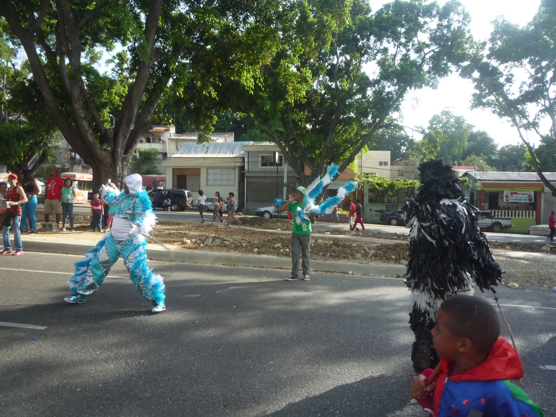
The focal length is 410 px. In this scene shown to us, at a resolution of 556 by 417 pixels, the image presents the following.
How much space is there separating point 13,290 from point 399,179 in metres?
29.1

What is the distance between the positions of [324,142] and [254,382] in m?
18.6

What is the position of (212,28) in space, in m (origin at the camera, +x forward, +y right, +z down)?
(12.29, -1.95, -5.36)

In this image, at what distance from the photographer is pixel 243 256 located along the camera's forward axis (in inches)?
359

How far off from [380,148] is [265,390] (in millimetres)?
64330

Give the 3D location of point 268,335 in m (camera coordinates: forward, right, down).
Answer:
(4.46, -0.10, 1.37)

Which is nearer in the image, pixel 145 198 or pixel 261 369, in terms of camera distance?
pixel 261 369

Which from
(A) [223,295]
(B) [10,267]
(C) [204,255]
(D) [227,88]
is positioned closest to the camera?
(A) [223,295]

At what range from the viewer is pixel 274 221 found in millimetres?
21188

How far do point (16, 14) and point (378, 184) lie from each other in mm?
24569

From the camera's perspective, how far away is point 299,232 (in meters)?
7.30

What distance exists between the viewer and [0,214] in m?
8.32

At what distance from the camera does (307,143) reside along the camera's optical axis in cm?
2045

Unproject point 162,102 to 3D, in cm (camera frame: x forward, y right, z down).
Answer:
(1504, -422, -386)

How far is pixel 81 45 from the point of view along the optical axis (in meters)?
13.5

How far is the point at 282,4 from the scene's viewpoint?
528 inches

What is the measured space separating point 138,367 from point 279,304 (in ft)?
8.14

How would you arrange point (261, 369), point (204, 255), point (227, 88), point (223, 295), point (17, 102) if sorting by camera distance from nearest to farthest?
1. point (261, 369)
2. point (223, 295)
3. point (204, 255)
4. point (17, 102)
5. point (227, 88)

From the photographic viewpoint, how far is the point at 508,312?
18.7ft

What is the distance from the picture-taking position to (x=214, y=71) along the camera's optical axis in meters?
13.5

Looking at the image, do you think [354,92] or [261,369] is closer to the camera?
[261,369]

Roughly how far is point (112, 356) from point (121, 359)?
0.11m

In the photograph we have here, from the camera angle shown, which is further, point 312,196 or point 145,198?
point 312,196
